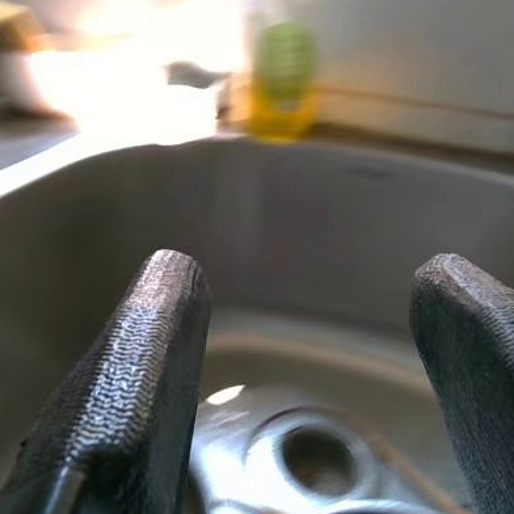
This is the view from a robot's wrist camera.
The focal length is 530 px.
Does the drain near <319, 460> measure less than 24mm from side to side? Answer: no
